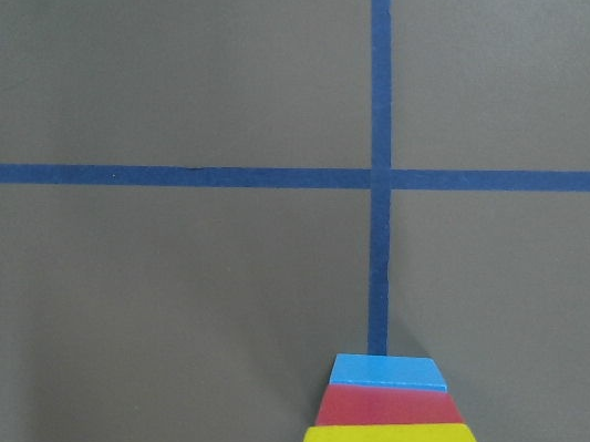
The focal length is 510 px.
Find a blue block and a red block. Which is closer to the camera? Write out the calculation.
Blue block: at (416, 368), depth ≈ 23.5 cm
Red block: at (348, 404), depth ≈ 19.0 cm
Compare the depths: 19.0 < 23.5
Closer: red block
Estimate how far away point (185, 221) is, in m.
0.262
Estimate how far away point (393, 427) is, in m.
0.165
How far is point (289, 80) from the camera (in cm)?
26.0
